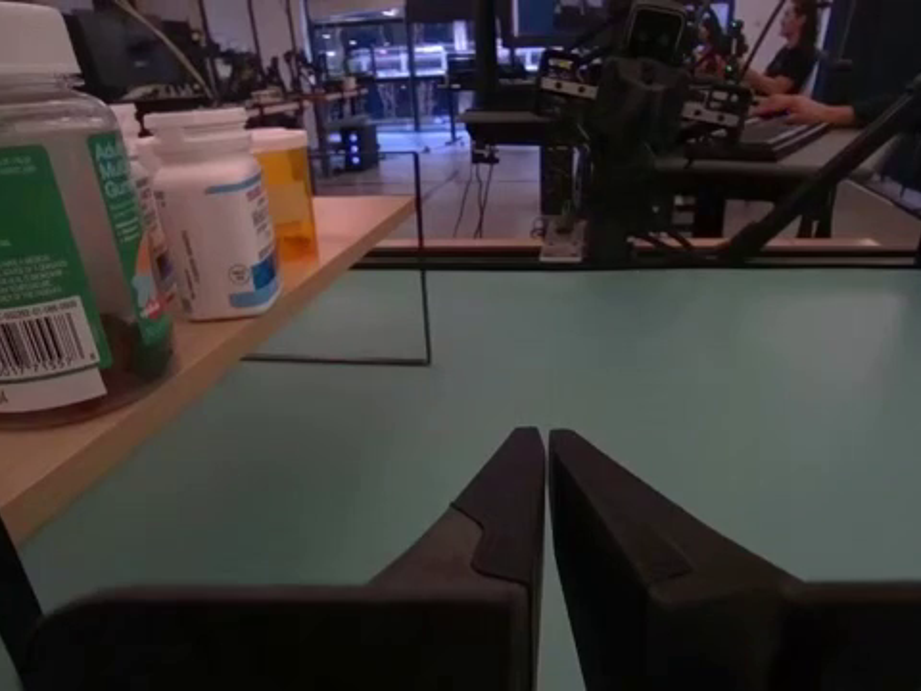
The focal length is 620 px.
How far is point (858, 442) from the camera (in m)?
0.413
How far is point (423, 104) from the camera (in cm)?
456.0
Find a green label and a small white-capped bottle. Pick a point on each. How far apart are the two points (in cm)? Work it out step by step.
Green label: at (110, 156), depth ≈ 18.2 cm
Small white-capped bottle: at (208, 179), depth ≈ 24.0 cm
Gap in the image plane ≈ 1.0 cm
Depth gap = 24.0 - 18.2 = 5.8 cm
Distance = √(gap in the image plane² + depth gap²) = √(1.0² + 5.8²) = 5.9 cm
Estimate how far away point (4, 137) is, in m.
0.157
